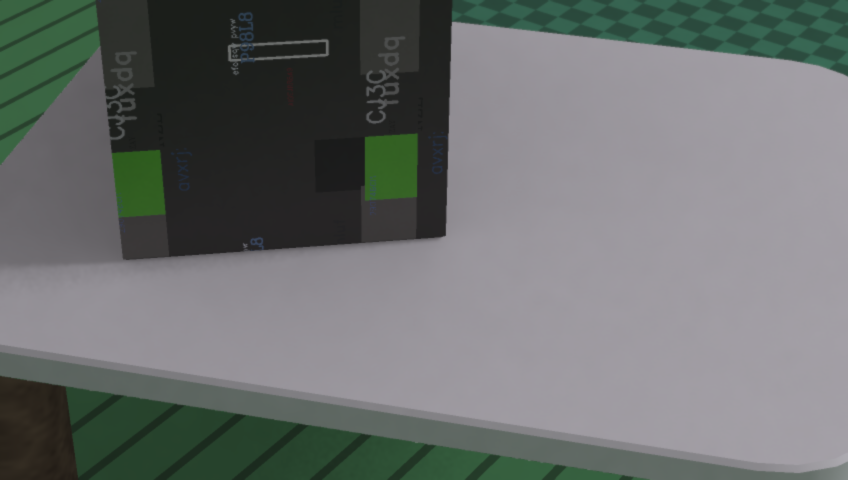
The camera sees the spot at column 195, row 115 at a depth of 33 centimetres.
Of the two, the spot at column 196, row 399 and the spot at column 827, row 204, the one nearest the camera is the spot at column 196, row 399.
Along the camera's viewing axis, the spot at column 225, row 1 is 31 centimetres out.
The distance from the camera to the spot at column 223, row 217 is 34 centimetres.
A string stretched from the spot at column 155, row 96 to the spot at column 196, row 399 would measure 6 centimetres.
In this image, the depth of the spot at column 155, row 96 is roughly 32 centimetres.
